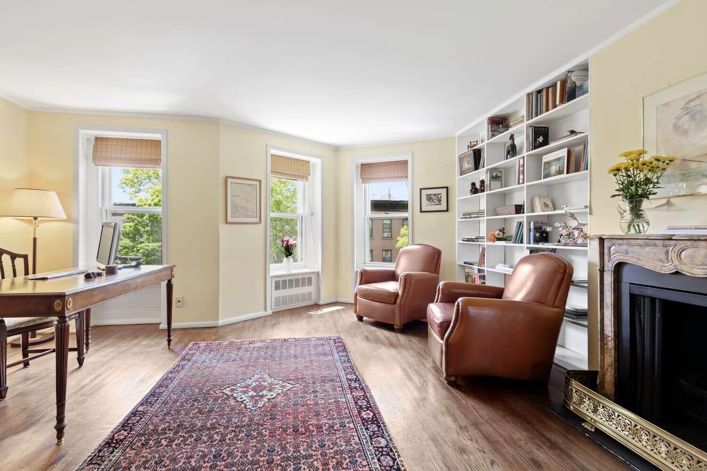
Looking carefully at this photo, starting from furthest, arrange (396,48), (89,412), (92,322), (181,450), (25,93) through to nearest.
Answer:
(92,322) > (25,93) > (396,48) > (89,412) > (181,450)

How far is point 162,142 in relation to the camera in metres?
3.86

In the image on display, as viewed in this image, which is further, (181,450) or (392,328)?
(392,328)

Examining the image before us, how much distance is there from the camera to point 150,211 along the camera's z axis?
13.3 ft

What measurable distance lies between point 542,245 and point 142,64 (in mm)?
3651

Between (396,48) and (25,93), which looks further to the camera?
(25,93)

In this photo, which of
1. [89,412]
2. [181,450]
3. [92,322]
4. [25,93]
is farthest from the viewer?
[92,322]

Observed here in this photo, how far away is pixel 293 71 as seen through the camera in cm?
282

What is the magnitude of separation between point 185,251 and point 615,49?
14.1ft

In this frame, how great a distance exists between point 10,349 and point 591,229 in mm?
5163

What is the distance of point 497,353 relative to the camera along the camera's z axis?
7.64 ft

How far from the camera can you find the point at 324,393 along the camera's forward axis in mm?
2293

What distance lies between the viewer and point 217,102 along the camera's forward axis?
3492 millimetres

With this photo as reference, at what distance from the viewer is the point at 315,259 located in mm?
5242

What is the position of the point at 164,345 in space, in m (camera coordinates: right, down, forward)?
(-1.83, 1.06, 3.29)

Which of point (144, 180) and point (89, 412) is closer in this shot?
point (89, 412)

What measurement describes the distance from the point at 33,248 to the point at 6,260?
0.33 metres

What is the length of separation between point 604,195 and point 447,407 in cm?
181

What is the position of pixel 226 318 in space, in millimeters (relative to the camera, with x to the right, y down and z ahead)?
(-1523, 998, 4082)

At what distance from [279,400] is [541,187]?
2907 mm

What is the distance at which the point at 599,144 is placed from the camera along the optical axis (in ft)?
8.01

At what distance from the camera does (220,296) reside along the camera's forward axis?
159 inches

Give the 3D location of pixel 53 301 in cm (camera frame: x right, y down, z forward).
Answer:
(-153, 34, 174)
